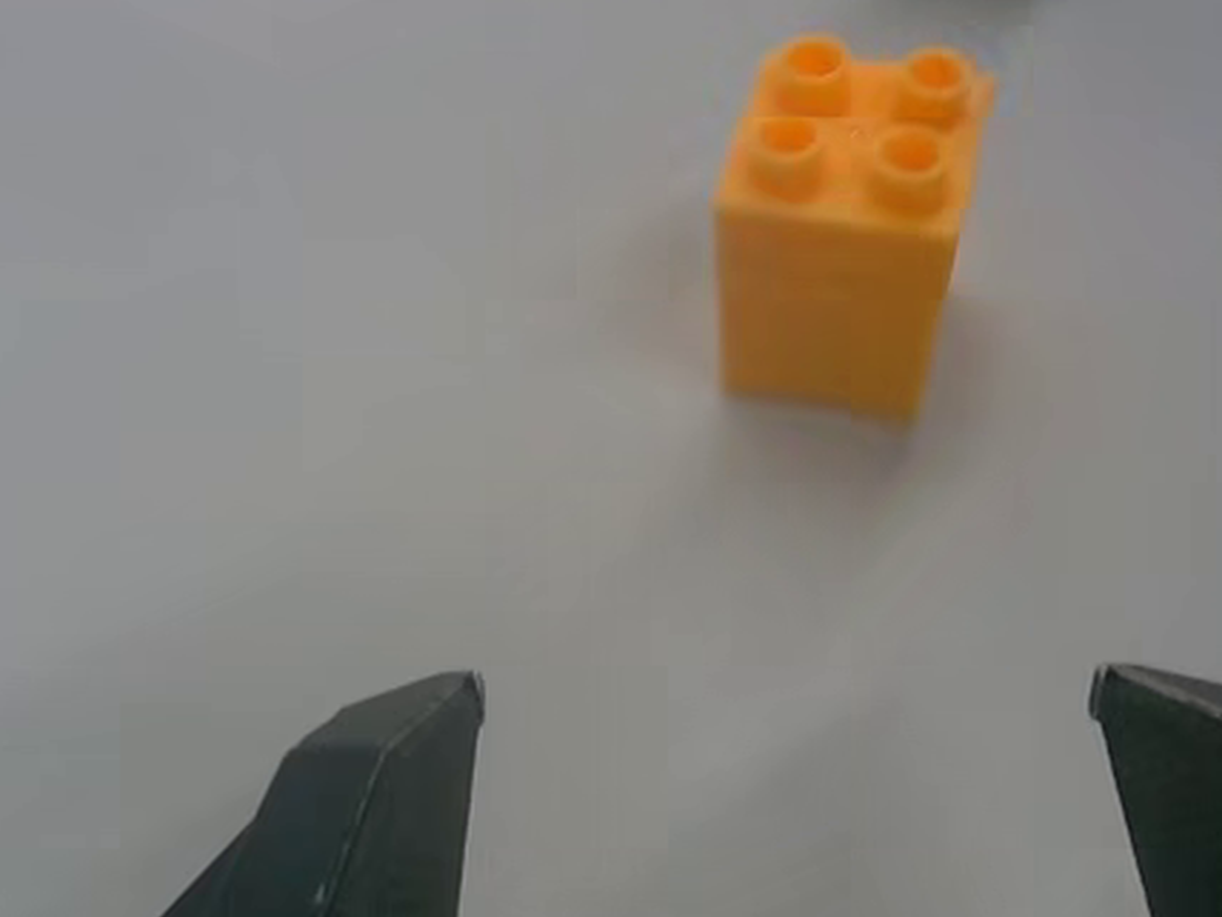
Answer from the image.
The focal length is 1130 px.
| the yellow-orange cube width estimate (centimeters) | 3.1 |
| depth of the yellow-orange cube (centimeters) | 14.2 |
| the yellow-orange cube major axis length (centimeters) | 4.8 |
